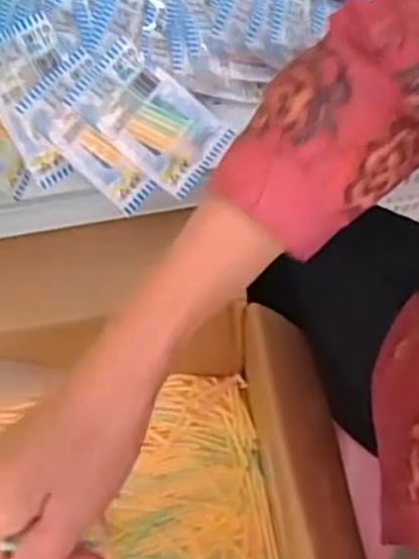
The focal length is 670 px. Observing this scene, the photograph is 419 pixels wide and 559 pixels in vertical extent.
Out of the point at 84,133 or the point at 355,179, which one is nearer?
the point at 355,179

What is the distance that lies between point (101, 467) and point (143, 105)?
0.804 ft

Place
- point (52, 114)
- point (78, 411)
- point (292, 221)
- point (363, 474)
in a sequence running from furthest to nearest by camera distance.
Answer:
point (363, 474)
point (52, 114)
point (292, 221)
point (78, 411)

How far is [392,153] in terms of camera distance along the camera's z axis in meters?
0.350

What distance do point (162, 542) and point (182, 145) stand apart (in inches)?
15.36

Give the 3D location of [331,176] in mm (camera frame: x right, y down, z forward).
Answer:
(62, -53, 339)

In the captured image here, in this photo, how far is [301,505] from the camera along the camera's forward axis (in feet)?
1.542

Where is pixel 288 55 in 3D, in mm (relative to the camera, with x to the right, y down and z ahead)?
(56, -160, 458)

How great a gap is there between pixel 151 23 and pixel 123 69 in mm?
45

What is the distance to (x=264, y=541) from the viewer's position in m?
0.620

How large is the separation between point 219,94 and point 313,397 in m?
0.242

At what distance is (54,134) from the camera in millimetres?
436

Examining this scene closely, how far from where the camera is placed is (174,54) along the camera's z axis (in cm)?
45.3

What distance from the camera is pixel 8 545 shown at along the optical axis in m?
0.326

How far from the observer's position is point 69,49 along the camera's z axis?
443mm

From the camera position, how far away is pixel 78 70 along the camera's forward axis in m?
0.442

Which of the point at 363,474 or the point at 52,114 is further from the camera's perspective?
the point at 363,474

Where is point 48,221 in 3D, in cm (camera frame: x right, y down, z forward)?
(-12.2, -4.4, 49.9)

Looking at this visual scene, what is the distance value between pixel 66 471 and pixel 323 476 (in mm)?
242

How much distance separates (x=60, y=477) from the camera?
0.308m

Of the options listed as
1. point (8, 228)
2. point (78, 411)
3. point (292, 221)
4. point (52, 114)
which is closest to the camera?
point (78, 411)

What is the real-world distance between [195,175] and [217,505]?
0.342 meters

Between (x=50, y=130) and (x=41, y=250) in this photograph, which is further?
(x=41, y=250)
